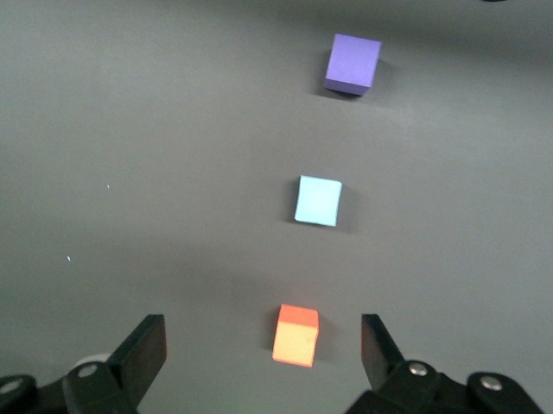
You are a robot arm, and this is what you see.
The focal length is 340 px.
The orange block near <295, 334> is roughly 7 cm across.
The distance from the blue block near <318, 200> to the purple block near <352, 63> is 19 cm.
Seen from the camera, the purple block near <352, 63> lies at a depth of 45 cm.
